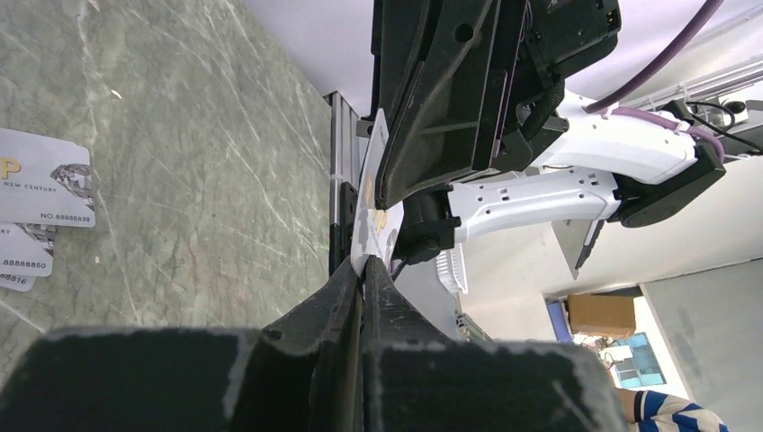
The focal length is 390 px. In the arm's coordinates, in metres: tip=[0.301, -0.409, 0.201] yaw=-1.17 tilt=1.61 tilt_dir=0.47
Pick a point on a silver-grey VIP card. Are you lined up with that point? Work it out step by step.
Silver-grey VIP card: at (46, 188)
Spot straight below the gripper: (90, 363)
Error right in the picture ≈ -0.073 m
Error up in the picture ≈ 0.072 m
Picture right, in the arm's axes = (cos(yaw), sin(yaw)) = (cos(-1.17), sin(-1.17)) = (0.390, -0.921)
Picture up, in the arm's axes = (-sin(yaw), cos(yaw)) = (0.921, 0.390)
Move = error right × picture right + error up × picture up = -0.073 × (0.390, -0.921) + 0.072 × (0.921, 0.390) = (0.038, 0.095) m
New position = tip + move = (0.301, -0.409) + (0.038, 0.095) = (0.339, -0.314) m
Length of the move = √(0.038² + 0.095²) = 0.102 m
Lined up (within 0.02 m)? 0.102 ≥ 0.02, so no
